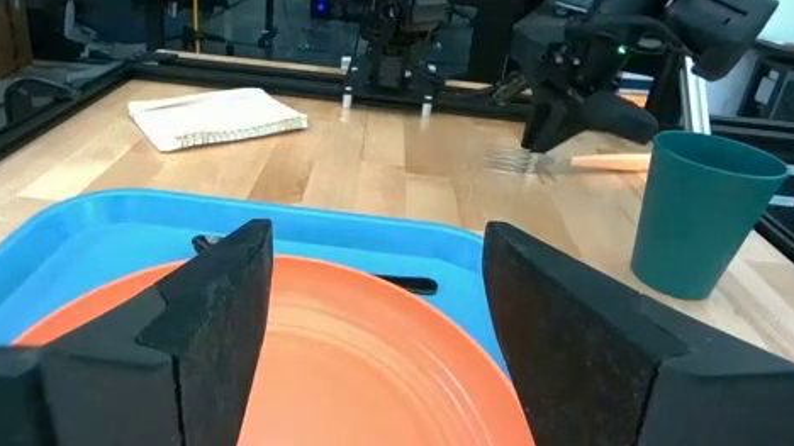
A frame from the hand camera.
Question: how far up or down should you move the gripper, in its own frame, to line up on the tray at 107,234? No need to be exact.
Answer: 15 cm down

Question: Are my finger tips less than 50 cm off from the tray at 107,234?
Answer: yes

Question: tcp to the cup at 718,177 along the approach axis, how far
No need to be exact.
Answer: 24 cm

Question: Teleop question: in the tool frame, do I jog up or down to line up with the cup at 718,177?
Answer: down

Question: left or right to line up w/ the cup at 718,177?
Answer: right

